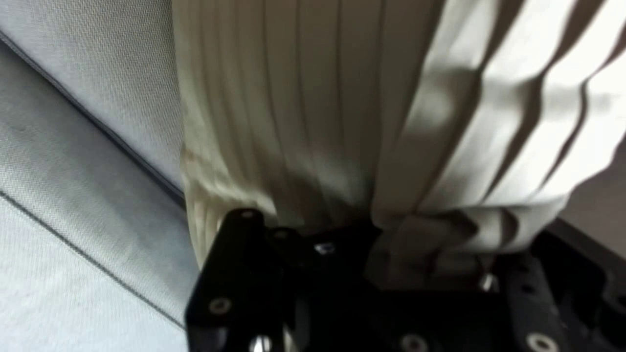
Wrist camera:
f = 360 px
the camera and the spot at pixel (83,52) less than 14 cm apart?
no

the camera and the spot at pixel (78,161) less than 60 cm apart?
yes

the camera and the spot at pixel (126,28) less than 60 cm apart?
yes

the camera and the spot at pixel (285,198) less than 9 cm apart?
no

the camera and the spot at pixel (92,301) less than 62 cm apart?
yes

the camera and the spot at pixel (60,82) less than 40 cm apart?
yes

